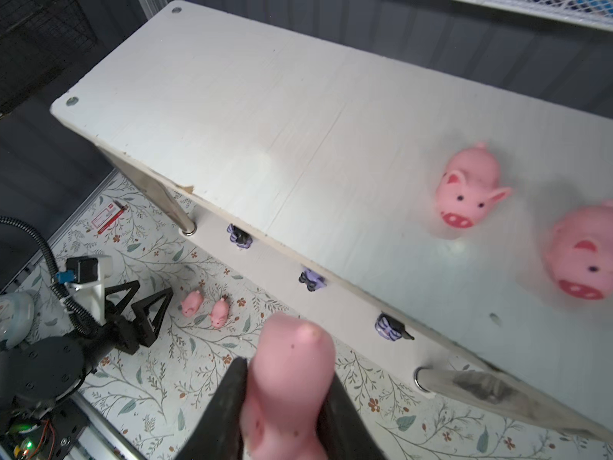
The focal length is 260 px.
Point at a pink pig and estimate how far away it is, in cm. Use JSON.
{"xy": [293, 361], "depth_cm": 7.4}
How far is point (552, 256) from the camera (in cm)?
14.5
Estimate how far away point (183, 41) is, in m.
0.28
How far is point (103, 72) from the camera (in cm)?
27.1
